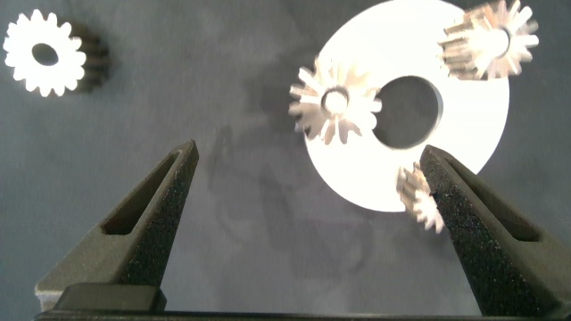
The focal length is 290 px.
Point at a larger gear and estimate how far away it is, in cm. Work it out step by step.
Position in the image: (56, 58)
Opposite edges: (38, 87), (69, 24)
Size in the image = sqrt((69 - 38)^2 + (87 - 24)^2) = 70 px
Actual size: about 4.0 cm
Distance = focal length * actual size / size in the image = 290 * 4.0 / 70 = 16.6 cm
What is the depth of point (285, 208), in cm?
21.4
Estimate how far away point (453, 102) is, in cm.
19.6
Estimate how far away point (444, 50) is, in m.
0.182
